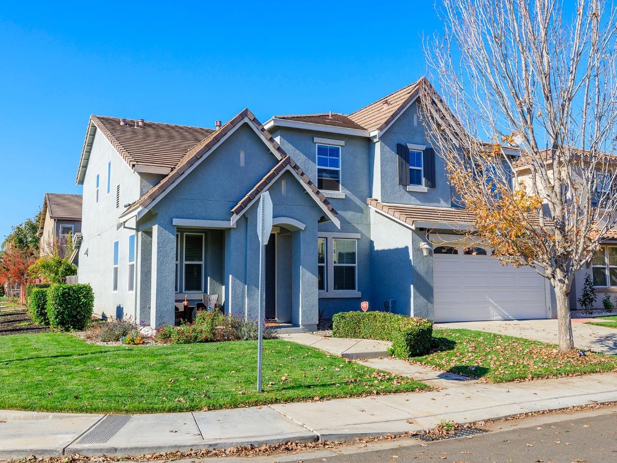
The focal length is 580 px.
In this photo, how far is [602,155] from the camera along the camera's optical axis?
42.0ft

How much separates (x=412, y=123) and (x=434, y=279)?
225 inches

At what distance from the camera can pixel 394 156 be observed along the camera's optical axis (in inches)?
796

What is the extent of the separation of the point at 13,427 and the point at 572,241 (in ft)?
35.8

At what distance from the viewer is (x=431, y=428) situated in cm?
768

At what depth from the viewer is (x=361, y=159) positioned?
66.7ft

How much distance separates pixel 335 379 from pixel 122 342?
627 cm

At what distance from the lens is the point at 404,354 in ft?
41.3

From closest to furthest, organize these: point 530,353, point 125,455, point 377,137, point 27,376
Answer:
point 125,455 < point 27,376 < point 530,353 < point 377,137

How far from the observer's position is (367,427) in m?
7.56

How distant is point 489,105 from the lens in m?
13.1

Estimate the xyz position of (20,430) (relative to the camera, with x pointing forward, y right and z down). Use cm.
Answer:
(732, -364, 251)

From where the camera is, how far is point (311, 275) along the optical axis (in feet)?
54.1

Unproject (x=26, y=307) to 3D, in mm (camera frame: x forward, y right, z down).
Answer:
(29919, -14638, 3959)

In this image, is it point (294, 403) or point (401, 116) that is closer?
point (294, 403)

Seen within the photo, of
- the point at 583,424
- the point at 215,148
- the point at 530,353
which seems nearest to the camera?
the point at 583,424

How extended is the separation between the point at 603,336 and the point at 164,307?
38.8ft

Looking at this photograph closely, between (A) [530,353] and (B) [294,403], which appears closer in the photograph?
(B) [294,403]

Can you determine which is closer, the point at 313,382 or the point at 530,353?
the point at 313,382

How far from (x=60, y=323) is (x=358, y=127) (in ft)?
38.5

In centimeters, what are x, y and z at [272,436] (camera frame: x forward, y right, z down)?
(707, -44, 248)

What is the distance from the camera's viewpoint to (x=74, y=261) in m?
30.2

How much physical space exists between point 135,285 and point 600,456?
482 inches
